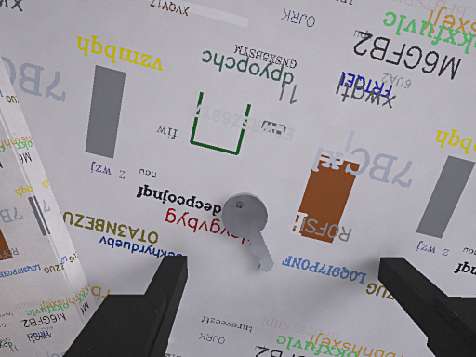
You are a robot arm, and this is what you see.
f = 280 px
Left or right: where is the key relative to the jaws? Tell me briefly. Left.
